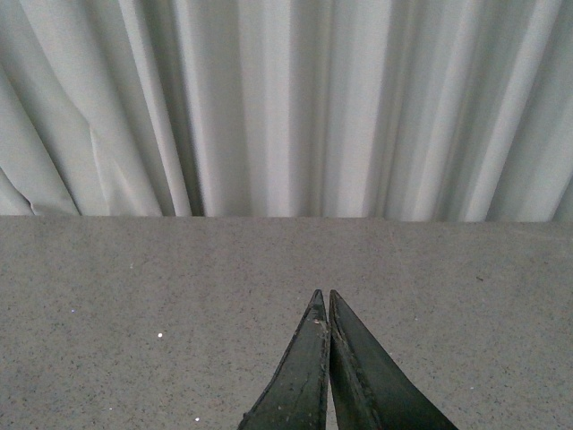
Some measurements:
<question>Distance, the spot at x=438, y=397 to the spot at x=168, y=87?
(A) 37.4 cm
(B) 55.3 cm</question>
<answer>(B)</answer>
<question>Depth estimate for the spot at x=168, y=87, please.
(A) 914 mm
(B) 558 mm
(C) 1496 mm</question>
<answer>(B)</answer>
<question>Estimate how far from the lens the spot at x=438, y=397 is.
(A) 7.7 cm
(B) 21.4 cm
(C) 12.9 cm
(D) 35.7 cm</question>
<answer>(D)</answer>
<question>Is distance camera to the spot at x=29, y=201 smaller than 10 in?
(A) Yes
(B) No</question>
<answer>(B)</answer>
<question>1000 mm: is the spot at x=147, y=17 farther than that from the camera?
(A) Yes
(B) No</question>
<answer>(B)</answer>
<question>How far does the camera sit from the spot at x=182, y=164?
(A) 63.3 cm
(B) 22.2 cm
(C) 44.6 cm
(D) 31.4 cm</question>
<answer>(A)</answer>
